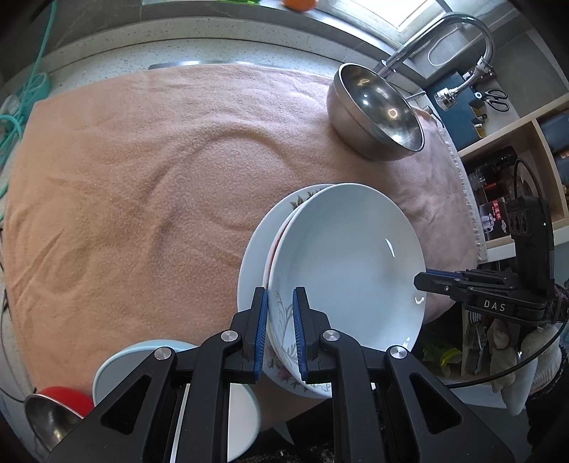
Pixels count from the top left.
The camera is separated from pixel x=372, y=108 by 250 millimetres.
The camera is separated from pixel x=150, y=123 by 169 millimetres.
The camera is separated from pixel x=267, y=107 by 225 millimetres.
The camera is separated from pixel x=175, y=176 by 170 millimetres.
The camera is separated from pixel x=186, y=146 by 179 millimetres.
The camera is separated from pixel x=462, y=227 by 372 millimetres.
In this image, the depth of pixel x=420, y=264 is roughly 196 millimetres.
